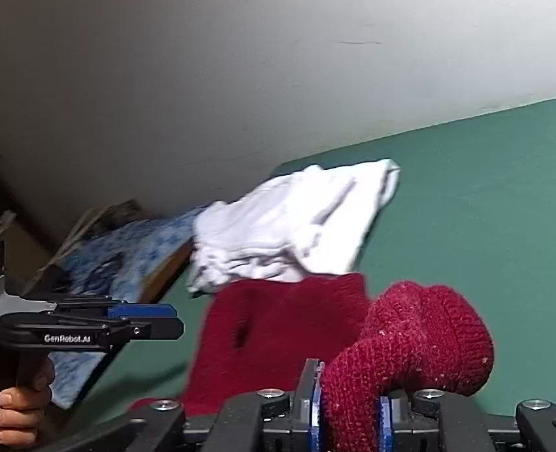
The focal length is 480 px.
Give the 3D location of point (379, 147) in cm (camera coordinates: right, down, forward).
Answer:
(13.1, -10.3, 62.8)

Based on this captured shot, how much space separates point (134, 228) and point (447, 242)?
872 millimetres

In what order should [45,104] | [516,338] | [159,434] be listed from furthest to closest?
[45,104]
[516,338]
[159,434]

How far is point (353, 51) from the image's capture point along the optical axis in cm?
60.0

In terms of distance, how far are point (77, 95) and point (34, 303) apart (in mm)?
785

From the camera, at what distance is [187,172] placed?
3.273 ft

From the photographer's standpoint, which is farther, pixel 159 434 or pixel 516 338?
pixel 516 338

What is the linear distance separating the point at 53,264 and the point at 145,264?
1.588 feet

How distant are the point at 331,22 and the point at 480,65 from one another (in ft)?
0.642

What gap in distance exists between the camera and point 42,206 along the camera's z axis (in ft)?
5.506

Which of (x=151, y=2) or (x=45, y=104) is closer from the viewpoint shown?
(x=151, y=2)

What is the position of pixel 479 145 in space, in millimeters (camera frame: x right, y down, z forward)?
(208, -87, 481)

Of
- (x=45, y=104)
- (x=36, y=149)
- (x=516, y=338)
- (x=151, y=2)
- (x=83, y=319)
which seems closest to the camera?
(x=516, y=338)

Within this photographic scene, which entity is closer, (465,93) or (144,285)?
(465,93)

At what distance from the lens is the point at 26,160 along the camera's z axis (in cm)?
148.2

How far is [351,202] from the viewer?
0.474 meters

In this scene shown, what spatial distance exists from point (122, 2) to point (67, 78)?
0.328 metres

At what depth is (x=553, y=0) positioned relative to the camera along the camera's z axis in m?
0.410

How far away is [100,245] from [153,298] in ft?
1.434

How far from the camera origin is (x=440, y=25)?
50.9 centimetres

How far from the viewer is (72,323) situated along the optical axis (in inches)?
13.88

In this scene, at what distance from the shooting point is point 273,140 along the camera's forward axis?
798 mm

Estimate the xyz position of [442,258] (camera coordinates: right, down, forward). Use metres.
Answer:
(0.131, 0.026, 0.378)
